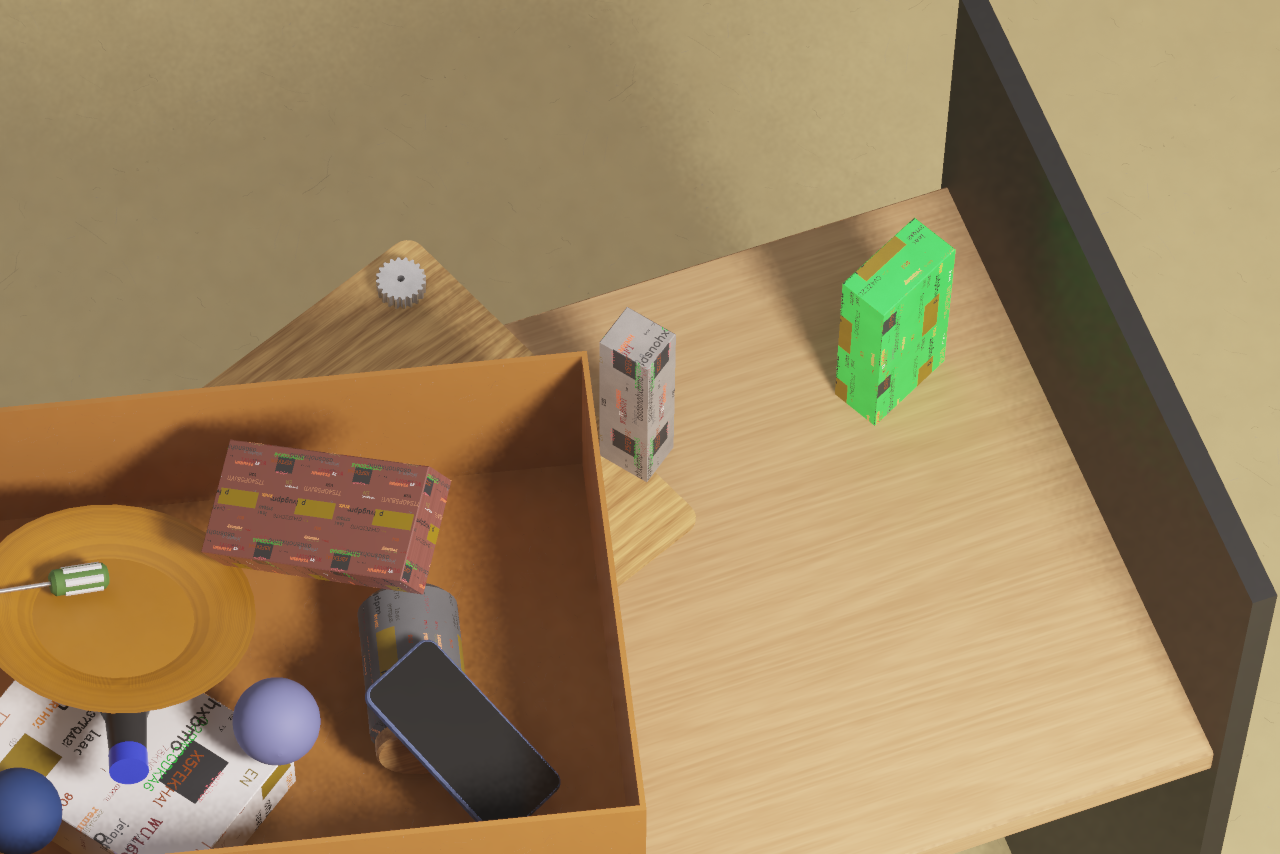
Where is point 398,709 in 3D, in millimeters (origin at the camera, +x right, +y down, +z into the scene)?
(-184, 216, 4241)

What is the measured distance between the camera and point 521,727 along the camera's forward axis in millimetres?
4338

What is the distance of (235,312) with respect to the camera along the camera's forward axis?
17.739 feet

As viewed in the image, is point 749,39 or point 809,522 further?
point 749,39

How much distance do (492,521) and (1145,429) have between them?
0.543 meters

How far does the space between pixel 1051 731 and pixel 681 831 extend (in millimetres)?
303

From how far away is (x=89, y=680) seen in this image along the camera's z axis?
4199mm

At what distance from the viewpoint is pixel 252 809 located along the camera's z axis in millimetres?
4259

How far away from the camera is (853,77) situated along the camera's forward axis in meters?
5.550

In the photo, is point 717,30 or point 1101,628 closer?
point 1101,628

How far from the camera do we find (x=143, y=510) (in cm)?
431.8

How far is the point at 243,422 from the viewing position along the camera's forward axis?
4342 millimetres

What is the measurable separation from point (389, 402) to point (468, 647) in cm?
20.5

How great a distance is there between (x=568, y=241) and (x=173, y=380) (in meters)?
0.413

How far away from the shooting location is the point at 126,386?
536.4 cm

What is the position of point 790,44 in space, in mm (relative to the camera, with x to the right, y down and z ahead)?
(151, -383, 5570)
